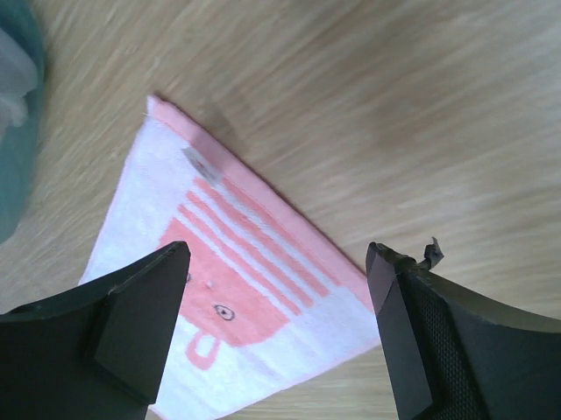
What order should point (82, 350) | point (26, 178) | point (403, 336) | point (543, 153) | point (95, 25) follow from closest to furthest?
point (82, 350) → point (403, 336) → point (543, 153) → point (95, 25) → point (26, 178)

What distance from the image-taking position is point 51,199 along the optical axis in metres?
0.35

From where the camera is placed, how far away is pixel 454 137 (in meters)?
0.17

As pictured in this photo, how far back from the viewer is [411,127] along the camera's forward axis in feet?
0.57

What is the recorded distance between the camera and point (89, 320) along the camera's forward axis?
0.08 meters

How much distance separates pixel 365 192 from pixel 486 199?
0.06m

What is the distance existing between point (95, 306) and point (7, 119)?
0.875 ft

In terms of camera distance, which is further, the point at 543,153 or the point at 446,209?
the point at 446,209

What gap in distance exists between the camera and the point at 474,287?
0.666ft

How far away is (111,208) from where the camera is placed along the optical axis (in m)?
0.32

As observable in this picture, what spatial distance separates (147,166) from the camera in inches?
10.55

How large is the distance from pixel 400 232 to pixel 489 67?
9.7cm

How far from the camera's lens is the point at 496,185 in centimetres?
17.1

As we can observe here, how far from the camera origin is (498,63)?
0.483 ft

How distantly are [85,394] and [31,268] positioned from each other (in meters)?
0.47

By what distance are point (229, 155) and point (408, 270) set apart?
0.15 m

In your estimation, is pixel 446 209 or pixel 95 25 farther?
pixel 95 25

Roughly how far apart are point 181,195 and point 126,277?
6.79 inches

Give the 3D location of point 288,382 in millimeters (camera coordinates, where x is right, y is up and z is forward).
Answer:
(7, -169, 333)

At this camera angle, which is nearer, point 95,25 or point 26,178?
point 95,25

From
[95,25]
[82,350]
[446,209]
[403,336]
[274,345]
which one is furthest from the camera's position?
[274,345]

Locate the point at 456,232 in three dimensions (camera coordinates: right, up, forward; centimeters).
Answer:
(9.8, -1.3, 19.1)

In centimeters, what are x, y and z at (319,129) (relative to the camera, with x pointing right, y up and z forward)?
(2.1, 4.5, 19.5)
